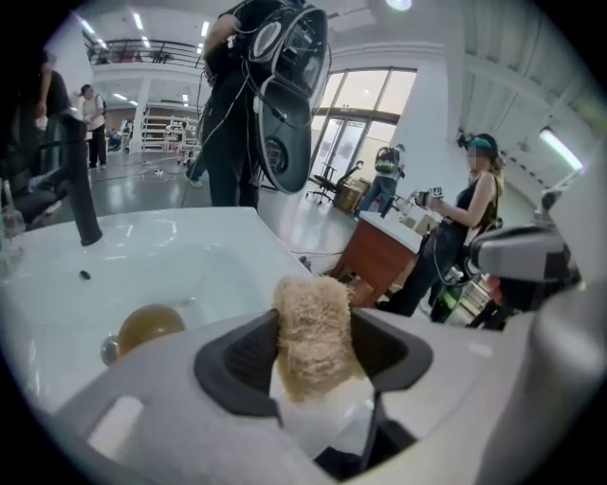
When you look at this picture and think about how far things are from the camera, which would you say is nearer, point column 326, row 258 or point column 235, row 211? Point column 235, row 211
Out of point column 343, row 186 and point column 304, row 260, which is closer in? Point column 304, row 260
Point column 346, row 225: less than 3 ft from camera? Nope
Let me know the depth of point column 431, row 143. About 7.2 ft
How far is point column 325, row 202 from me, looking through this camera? About 10.2 ft
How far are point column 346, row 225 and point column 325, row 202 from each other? About 3.4 ft
